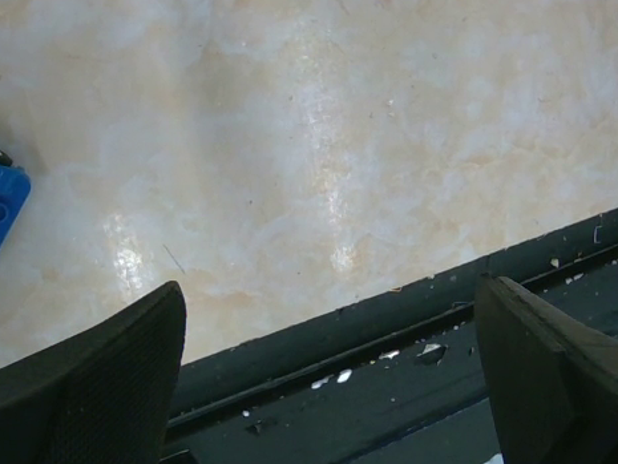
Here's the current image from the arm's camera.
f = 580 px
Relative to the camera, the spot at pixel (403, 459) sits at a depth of 38.3 cm.
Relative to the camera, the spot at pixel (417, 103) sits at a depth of 32.9 cm.
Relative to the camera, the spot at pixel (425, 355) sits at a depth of 37.5 cm.
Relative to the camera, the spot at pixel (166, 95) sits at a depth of 27.8 cm.
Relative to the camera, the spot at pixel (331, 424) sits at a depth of 35.8 cm.
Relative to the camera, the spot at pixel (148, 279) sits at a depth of 29.7 cm.
